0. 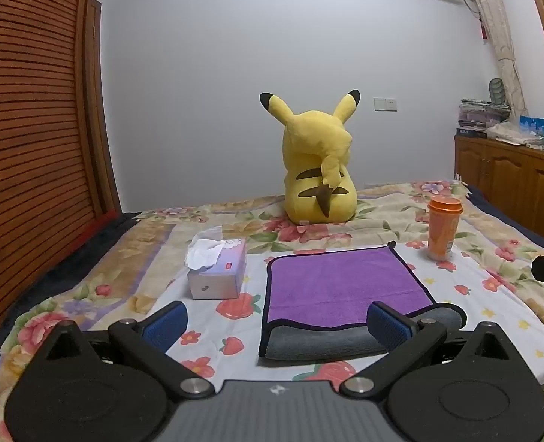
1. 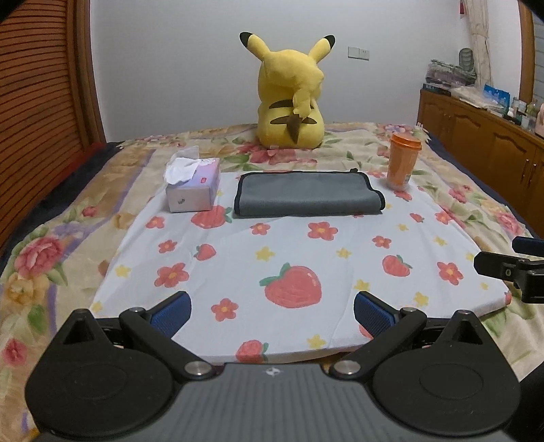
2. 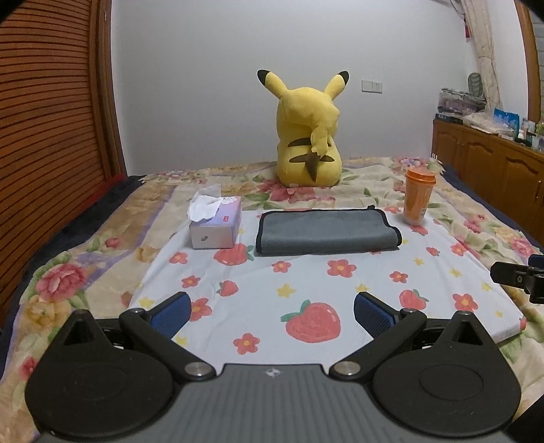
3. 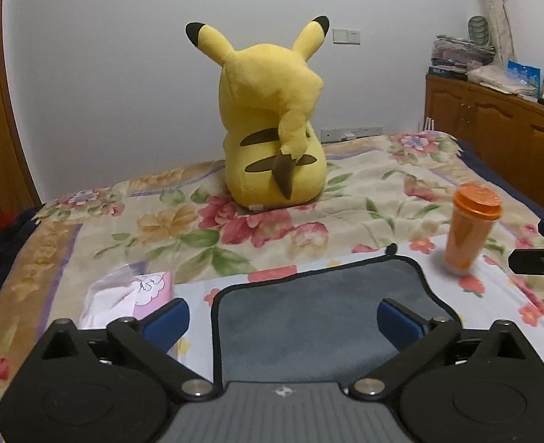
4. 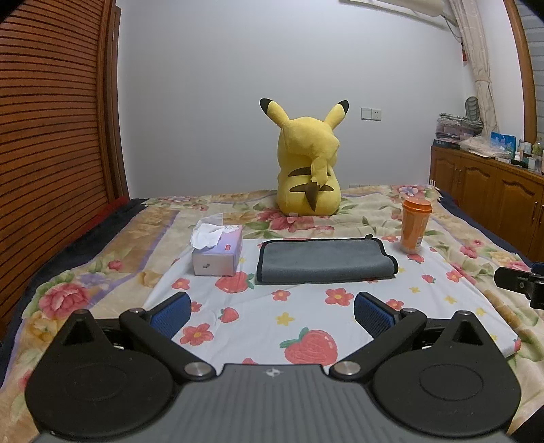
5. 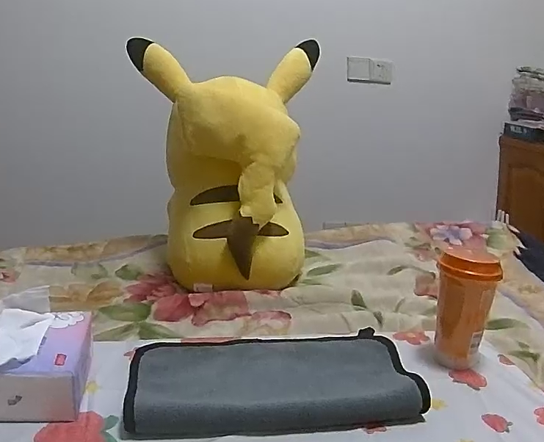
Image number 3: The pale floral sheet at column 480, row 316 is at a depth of thirty-two centimetres.
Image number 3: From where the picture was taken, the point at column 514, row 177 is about one hundred eight centimetres away.
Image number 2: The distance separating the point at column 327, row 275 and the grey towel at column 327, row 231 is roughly thirteen centimetres.
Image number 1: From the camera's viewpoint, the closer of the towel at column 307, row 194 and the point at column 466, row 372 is the point at column 466, row 372.
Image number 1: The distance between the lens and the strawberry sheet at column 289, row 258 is thirty-eight centimetres.
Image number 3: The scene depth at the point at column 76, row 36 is one hundred five centimetres.
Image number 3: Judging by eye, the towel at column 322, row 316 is thirty-five centimetres from the camera.
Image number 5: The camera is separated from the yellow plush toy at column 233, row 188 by eighty-nine centimetres.
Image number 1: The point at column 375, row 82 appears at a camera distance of one hundred fifty-seven centimetres.
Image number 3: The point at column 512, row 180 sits one hundred ten centimetres from the camera.
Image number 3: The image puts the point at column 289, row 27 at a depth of one hundred thirty-two centimetres.
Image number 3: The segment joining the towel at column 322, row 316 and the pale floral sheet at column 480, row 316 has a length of twenty-three centimetres.
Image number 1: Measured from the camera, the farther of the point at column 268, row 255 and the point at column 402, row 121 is the point at column 402, row 121.
